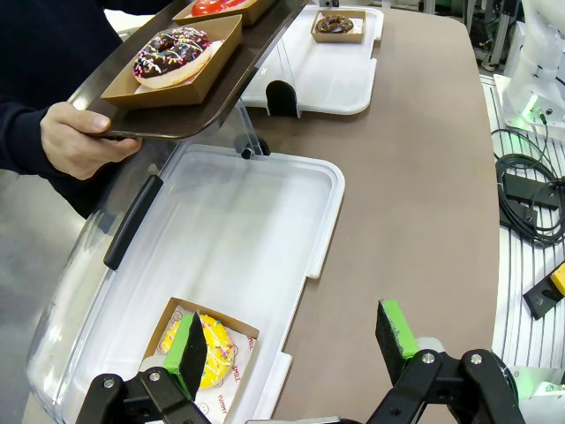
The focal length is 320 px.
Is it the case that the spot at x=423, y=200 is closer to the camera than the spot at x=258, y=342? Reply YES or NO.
NO
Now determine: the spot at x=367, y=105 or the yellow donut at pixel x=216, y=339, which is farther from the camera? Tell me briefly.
The spot at x=367, y=105 is further.
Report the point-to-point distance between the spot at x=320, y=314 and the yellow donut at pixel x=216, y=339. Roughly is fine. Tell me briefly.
~132 mm
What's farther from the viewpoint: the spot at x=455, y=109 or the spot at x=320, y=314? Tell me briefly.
The more distant is the spot at x=455, y=109.
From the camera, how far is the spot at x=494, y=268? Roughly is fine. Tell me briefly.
Somewhere near 370 mm.
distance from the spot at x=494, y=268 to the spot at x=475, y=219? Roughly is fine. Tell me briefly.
~79 mm
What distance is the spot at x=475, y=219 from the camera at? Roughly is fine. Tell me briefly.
About 412 mm.
